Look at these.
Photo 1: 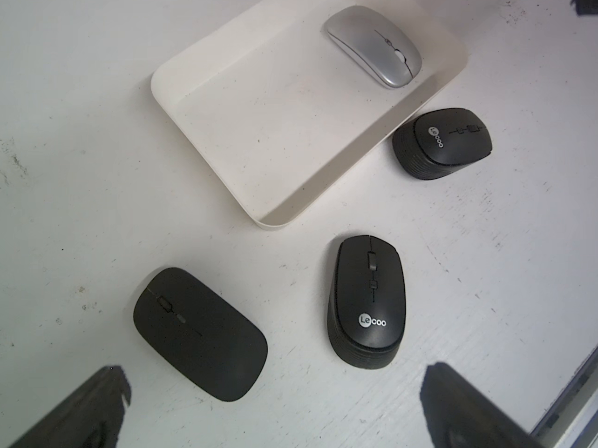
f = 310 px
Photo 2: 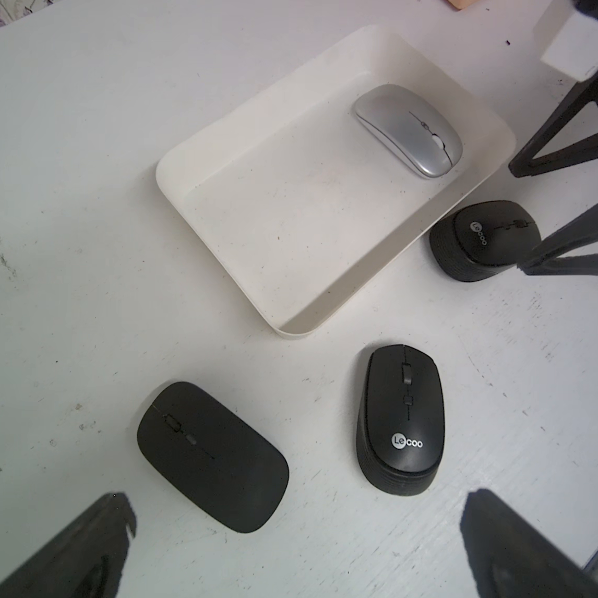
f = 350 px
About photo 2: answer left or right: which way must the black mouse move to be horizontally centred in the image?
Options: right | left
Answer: left
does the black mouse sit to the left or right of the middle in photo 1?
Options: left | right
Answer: left
